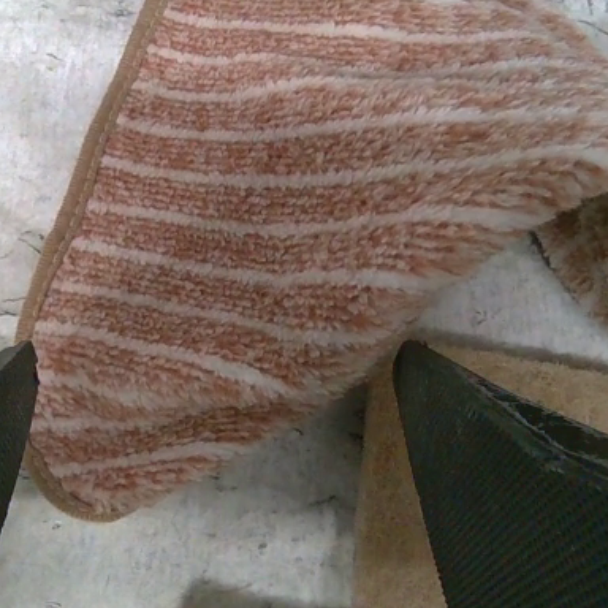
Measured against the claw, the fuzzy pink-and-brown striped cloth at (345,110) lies right.
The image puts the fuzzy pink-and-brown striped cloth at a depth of 15.4 cm.
